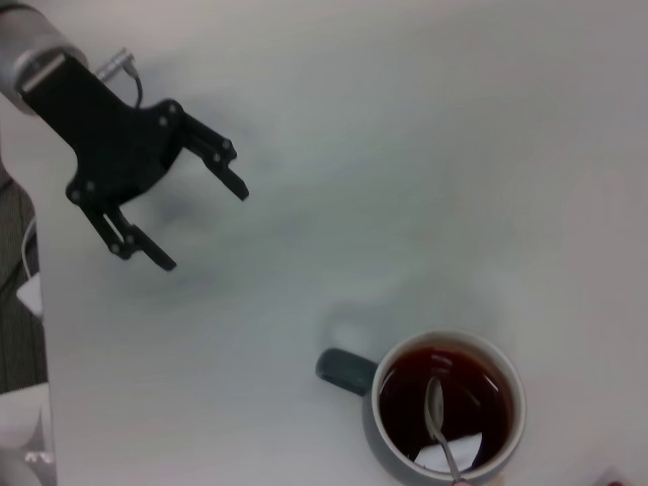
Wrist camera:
<question>The spot at (x=81, y=446) to the spot at (x=48, y=190), how far? Use millimetres. A rough figure will do. Digits only.</question>
<answer>197</answer>
<question>Can you tell how far the spot at (x=334, y=350) is from the camera? Use millimetres. A rough figure will do. Digits only.</question>
<answer>404</answer>
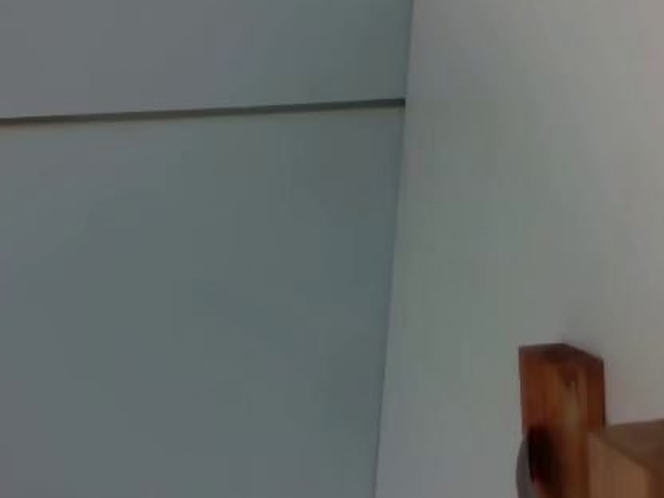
<question>The spot at (x=524, y=206) to the spot at (x=626, y=3), how far? Use millimetres. A rough figure will do. Digits only.</question>
<answer>98</answer>
<question>Can you tell how far the spot at (x=524, y=206) is from the camera? Use millimetres. A rough figure will do. Digits only.</question>
<answer>350</answer>
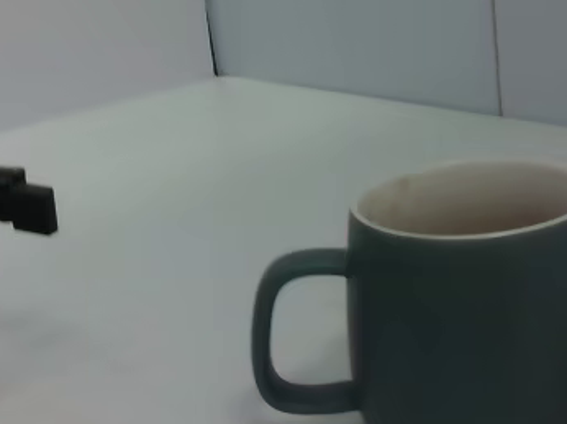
<question>The spot at (x=141, y=87) to the spot at (x=38, y=67), how far? Use millimetres. A rough figure will do. Digits only.</question>
<answer>116</answer>
<question>Can you tell how far the spot at (x=141, y=87) is from the camera? Use millimetres. A rough figure will do. Digits only.</question>
<answer>1037</answer>
